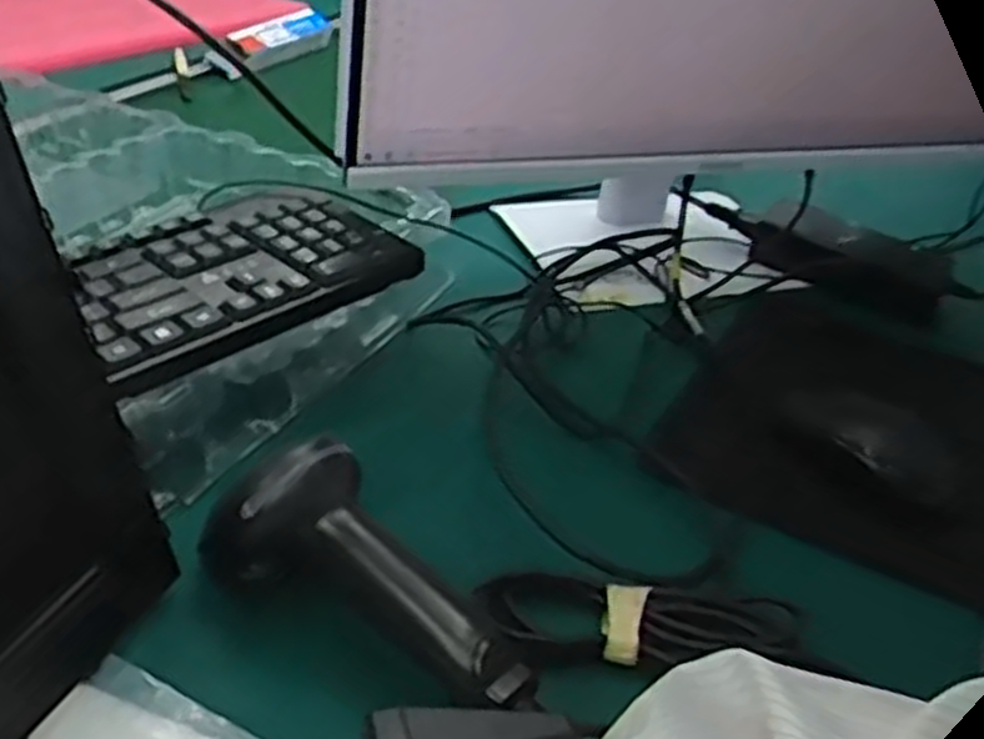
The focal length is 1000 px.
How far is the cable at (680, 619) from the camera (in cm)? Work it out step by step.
Endpoints: (475, 589), (843, 675)
Actual span: about 17.7 cm
Span in the image = sqrt((843 - 475)^2 + (675 - 589)^2) = 378 px
Distance = focal length * actual span / span in the image = 1000 * 17.7 / 378 = 46.8 cm
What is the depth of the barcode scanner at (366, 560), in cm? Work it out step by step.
Endpoints: (207, 518), (537, 685)
Actual span: about 16.1 cm
Span in the image = sqrt((537 - 207)^2 + (685 - 518)^2) = 370 px
Distance = focal length * actual span / span in the image = 1000 * 16.1 / 370 = 43.5 cm
